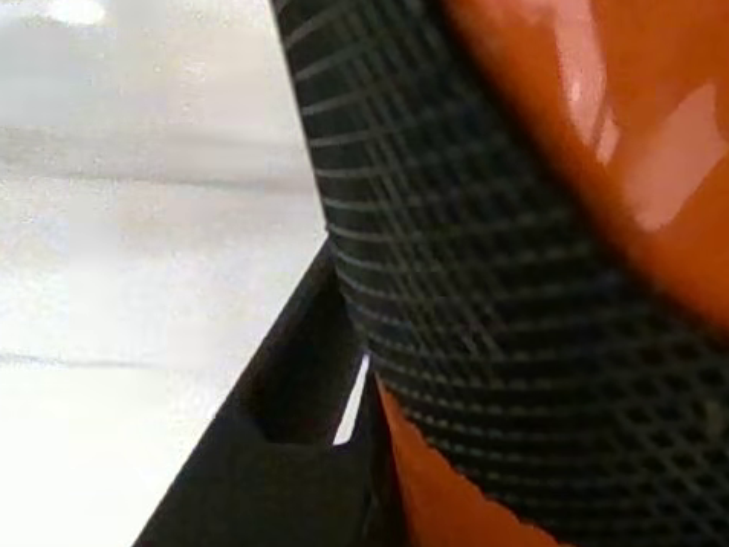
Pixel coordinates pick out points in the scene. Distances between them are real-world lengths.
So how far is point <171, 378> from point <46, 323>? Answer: Around 67 mm, point to point.
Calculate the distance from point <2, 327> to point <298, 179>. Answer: Around 154 mm.
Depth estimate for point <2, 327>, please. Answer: Estimated at 495 mm.
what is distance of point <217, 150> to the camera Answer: Around 448 mm.
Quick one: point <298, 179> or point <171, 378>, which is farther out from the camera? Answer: Point <171, 378>.
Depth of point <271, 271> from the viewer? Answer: That's 478 mm.
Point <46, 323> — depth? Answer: Looks like 495 mm.
